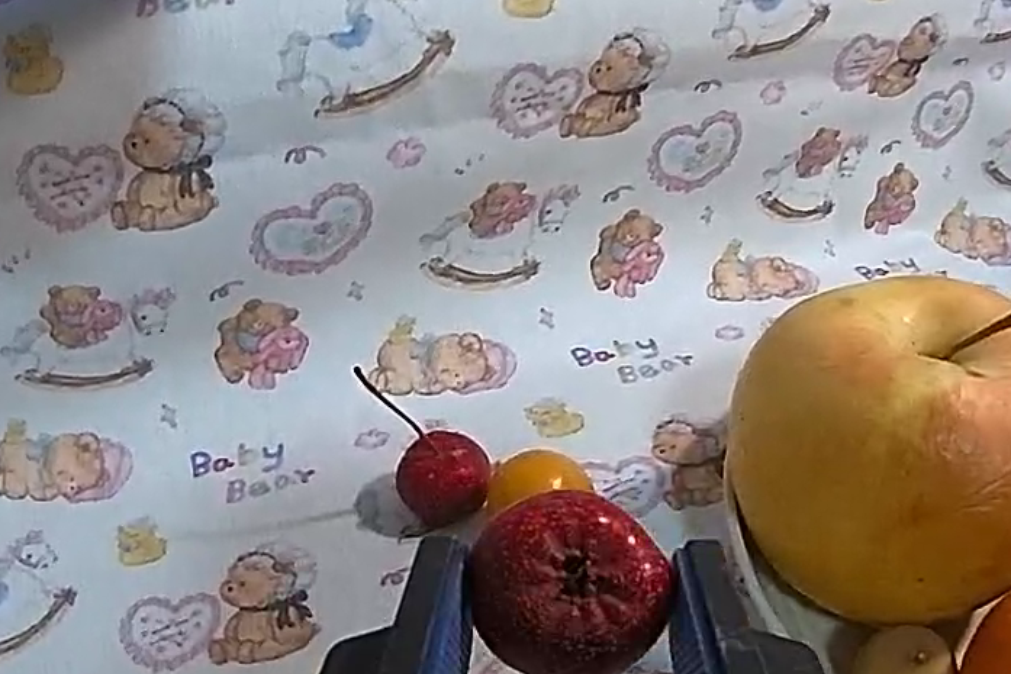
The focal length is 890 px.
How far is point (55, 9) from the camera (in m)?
0.19
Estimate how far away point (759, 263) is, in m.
0.35
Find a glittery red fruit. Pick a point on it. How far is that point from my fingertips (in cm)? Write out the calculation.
Where the fingertips would meet: at (557, 564), depth ≈ 13.1 cm
Glittery red fruit: at (572, 589), depth ≈ 11.2 cm
Ahead = object depth - fingertip depth = 11.2 - 13.1 = -1.9 cm
Right of the fingertips ≈ 0.2 cm
Down from the fingertips ≈ -0.2 cm
Total distance = √(ahead² + right² + down²) = √((-1.9)² + 0.2² + (-0.2)²) = 1.9 cm
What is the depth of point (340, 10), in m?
0.21
